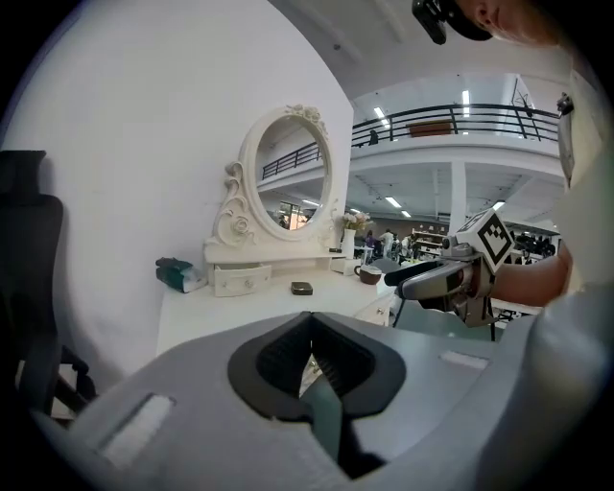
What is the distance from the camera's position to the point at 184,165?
376mm

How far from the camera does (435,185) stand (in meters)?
2.752

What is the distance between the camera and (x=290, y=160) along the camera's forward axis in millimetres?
672

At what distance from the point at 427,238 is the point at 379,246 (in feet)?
6.095

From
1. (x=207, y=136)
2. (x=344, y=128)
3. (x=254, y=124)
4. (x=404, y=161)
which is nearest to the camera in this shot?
(x=207, y=136)

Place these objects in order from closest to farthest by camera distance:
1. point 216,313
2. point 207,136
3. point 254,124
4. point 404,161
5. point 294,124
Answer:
point 216,313
point 207,136
point 254,124
point 294,124
point 404,161

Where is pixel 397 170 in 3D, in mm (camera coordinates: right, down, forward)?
(1823, -1483, 2532)

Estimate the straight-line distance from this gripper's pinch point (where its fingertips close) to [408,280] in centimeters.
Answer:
12.3

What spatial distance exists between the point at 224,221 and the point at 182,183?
0.202 m

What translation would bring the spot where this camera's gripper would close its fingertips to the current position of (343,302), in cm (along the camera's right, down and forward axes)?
(10.3, 13.8, 32.2)

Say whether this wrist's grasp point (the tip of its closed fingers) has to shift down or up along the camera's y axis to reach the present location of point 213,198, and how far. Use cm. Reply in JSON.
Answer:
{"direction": "up", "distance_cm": 21.4}

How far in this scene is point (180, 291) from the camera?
0.307 m

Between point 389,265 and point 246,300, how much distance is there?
4.203 ft

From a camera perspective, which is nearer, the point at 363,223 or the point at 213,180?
the point at 213,180

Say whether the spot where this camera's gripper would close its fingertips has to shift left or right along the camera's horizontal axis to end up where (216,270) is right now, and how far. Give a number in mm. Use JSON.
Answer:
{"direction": "left", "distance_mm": 245}

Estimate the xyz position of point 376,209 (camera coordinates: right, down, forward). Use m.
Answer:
(2.470, -1.196, 4.953)

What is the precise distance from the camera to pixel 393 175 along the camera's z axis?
9.387 ft

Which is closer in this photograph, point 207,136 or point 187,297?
point 187,297

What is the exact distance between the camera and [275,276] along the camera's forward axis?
0.573 m

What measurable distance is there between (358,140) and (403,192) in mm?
2083

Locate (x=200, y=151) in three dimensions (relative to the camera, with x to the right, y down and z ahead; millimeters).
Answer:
(-390, -331, 401)

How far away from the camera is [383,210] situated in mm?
4934

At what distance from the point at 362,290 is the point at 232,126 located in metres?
0.844

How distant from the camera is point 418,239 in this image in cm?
457.7

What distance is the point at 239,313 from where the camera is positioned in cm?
29.8

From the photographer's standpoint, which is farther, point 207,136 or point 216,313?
point 207,136

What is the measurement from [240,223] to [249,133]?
372mm
